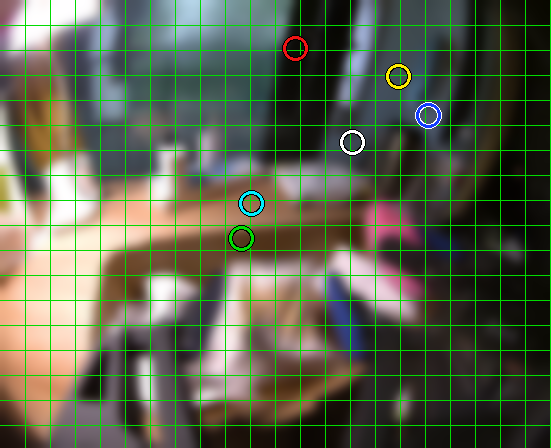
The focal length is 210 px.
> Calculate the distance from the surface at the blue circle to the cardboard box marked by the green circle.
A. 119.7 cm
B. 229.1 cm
B. 229.1 cm
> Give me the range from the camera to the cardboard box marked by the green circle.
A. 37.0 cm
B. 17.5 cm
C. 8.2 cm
B. 17.5 cm
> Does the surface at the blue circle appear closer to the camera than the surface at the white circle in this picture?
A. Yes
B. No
A. Yes
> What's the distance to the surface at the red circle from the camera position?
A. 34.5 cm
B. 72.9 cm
A. 34.5 cm
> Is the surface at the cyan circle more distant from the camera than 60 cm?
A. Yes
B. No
B. No
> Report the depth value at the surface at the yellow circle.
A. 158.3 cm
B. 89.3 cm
A. 158.3 cm
